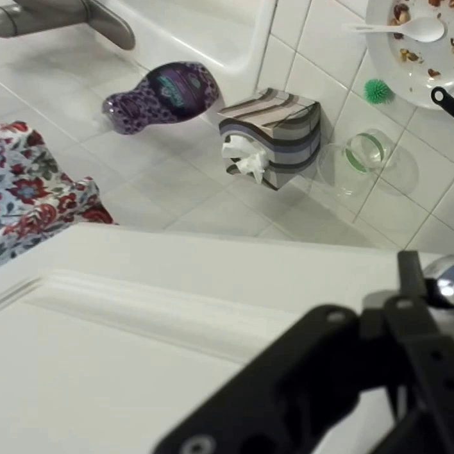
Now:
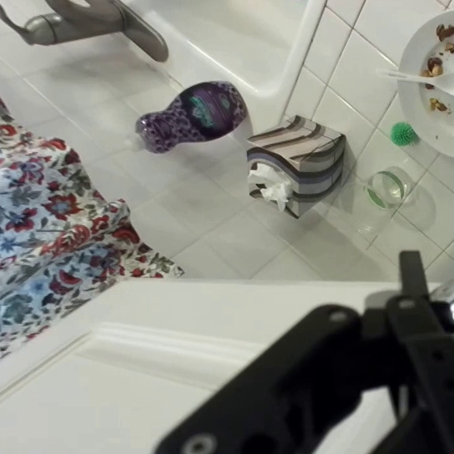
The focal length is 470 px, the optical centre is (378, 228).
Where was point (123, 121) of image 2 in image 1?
[91, 109]
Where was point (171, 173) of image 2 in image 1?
[144, 157]
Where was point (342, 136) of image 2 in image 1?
[316, 104]
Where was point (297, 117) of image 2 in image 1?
[269, 89]
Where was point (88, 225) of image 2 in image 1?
[54, 203]
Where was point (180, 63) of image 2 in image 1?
[148, 50]
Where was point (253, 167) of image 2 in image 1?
[226, 140]
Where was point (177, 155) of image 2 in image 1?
[150, 139]
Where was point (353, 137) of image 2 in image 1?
[328, 103]
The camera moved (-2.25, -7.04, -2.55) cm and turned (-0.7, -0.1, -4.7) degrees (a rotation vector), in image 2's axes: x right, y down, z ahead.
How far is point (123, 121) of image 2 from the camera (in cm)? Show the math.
In image 1: (91, 109)
Lens distortion: small
With the camera's turn undone = (91, 109) rotated by (0.7, 0.1, 4.7) degrees = (102, 80)
Parallax in y = 80 - 121 = -41 px
Pixels from centre = 80 - 228 = -148 px
Depth = (focal length * move down - pixels from centre * move ahead) / parallax = (470 * (-7.04) - (-148) * (-2.55)) / (-41) = (-3308.8 - 377.4) / (-41) = -3686.2 / (-41) = 89.9 cm
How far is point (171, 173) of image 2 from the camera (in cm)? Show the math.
In image 1: (144, 157)
Lens distortion: small
With the camera's turn undone = (144, 157) rotated by (0.7, 0.1, 4.7) degrees = (151, 132)
Parallax in y = 132 - 173 = -41 px
Pixels from centre = 132 - 228 = -96 px
Depth = (focal length * move down - pixels from centre * move ahead) / parallax = (470 * (-7.04) - (-96) * (-2.55)) / (-41) = (-3308.8 - 244.8) / (-41) = -3553.6 / (-41) = 86.7 cm
